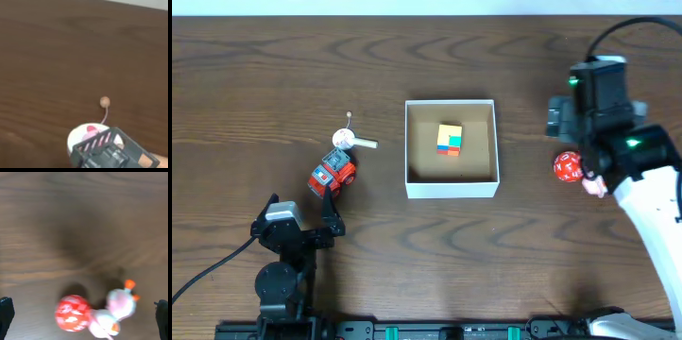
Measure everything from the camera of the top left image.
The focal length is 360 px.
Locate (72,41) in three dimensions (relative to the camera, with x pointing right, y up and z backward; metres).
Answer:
(-0.016, 0.058, -0.485)

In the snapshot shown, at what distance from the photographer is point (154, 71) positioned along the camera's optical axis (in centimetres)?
45.9

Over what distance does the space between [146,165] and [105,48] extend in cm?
27.6

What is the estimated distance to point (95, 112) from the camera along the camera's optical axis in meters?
0.38

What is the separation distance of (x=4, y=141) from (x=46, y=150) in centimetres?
3.8

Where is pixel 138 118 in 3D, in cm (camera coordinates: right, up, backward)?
(5.5, -3.5, -38.3)

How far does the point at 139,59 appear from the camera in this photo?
47.8cm

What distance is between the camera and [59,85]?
406mm

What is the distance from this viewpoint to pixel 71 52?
46.4 cm

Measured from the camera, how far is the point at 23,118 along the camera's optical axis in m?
0.35

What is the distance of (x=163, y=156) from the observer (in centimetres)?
34.5

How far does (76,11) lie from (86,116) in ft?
0.79

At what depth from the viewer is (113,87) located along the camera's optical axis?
16.48 inches

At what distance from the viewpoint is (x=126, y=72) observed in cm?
44.6

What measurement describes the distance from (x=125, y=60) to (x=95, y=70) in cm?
5.1

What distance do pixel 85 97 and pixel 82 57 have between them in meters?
0.08

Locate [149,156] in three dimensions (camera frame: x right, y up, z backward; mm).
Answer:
(40, -44, -229)
